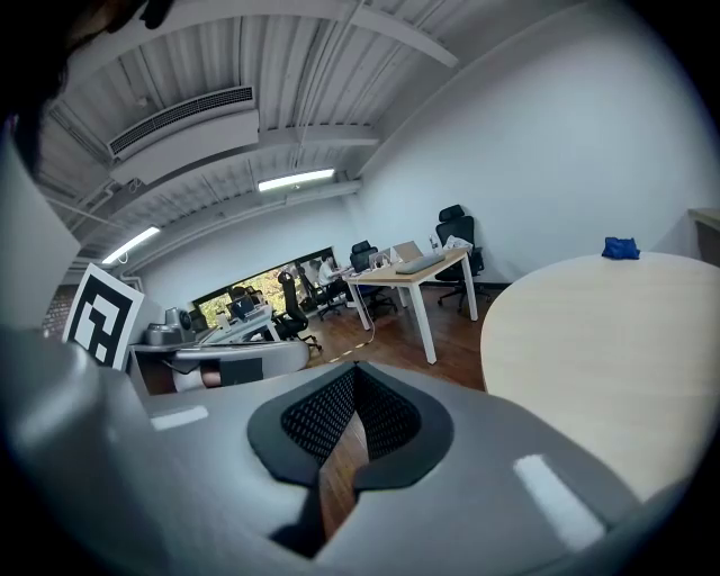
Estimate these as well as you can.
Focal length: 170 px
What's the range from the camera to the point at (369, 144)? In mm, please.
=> 2102
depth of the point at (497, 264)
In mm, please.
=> 1577
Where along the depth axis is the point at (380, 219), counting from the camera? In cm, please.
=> 300.9
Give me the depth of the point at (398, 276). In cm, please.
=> 113.9
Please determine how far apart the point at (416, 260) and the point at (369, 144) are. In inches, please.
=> 84.8
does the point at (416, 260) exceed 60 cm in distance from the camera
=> yes
